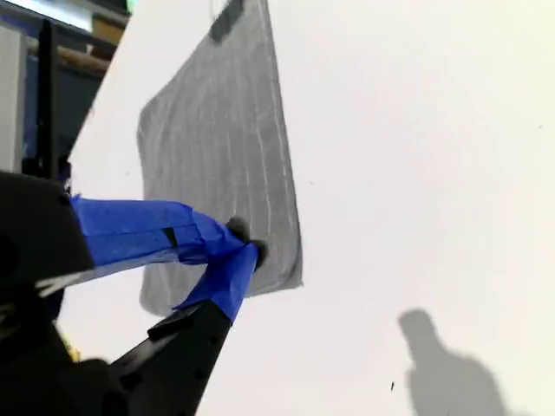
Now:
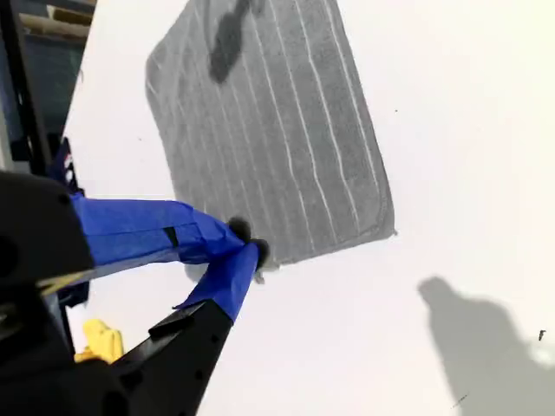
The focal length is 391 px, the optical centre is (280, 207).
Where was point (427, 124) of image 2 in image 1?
[328, 197]
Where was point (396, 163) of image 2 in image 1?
[305, 225]
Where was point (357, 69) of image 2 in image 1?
[288, 146]
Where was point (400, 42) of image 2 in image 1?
[317, 131]
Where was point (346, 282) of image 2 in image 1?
[260, 321]
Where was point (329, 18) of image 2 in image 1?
[274, 102]
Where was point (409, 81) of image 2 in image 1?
[320, 161]
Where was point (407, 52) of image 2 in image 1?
[320, 139]
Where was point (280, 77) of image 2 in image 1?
[236, 141]
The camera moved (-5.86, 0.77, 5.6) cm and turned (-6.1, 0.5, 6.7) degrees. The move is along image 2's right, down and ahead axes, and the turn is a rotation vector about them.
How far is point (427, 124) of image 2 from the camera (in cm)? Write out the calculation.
Match in image 1: (328, 197)
Lens distortion: small
Without the rotation = (328, 197) rotated by (6.1, -0.5, -6.7) degrees = (321, 150)
Parallax in x = 321 − 427 = -106 px
Pixels from centre = 321 − 280 = 41 px
Depth = (focal length × move right − pixels from centre × move ahead) ÷ parallax = (391 × (-5.86) − 41 × 5.6) ÷ (-106) = (-2291.26 − 229.6) ÷ (-106) = -2520.86 ÷ (-106) = 23.8 cm
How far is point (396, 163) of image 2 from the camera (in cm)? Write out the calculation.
Match in image 1: (305, 225)
Lens distortion: small
Without the rotation = (305, 225) rotated by (6.1, -0.5, -6.7) degrees = (301, 181)
Parallax in x = 301 − 396 = -95 px
Pixels from centre = 301 − 280 = 21 px
Depth = (focal length × move right − pixels from centre × move ahead) ÷ parallax = (391 × (-5.86) − 21 × 5.6) ÷ (-95) = (-2291.26 − 117.6) ÷ (-95) = -2408.86 ÷ (-95) = 25.4 cm
